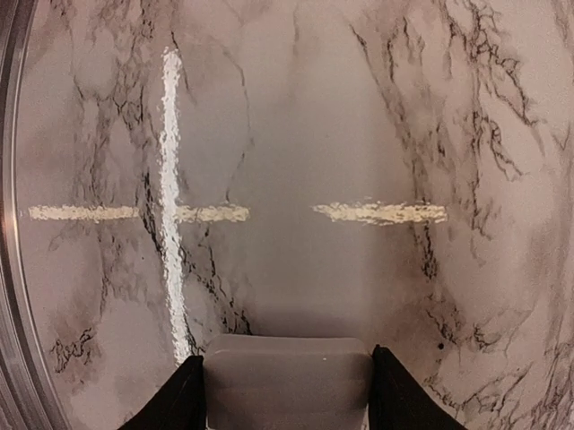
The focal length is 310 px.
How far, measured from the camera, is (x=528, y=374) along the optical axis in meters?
0.114

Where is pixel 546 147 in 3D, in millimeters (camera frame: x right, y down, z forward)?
(122, -30, 103)

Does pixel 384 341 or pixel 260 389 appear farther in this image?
pixel 384 341

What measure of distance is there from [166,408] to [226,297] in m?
0.050

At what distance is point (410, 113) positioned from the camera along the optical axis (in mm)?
102

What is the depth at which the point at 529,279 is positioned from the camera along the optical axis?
109 mm

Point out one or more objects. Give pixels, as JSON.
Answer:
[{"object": "metal strip", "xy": [11, 269]}]

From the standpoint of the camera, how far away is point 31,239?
4.19 inches

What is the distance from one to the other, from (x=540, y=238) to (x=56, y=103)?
22.2 centimetres

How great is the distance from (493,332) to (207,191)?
138mm

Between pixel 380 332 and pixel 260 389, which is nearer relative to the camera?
pixel 260 389

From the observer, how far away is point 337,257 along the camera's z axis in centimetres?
10.7

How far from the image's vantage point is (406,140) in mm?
103

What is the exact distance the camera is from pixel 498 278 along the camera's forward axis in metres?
0.108

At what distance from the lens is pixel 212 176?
0.104m

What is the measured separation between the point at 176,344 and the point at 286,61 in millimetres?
115

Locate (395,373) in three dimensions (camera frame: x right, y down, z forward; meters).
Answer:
(0.033, 0.045, 0.075)
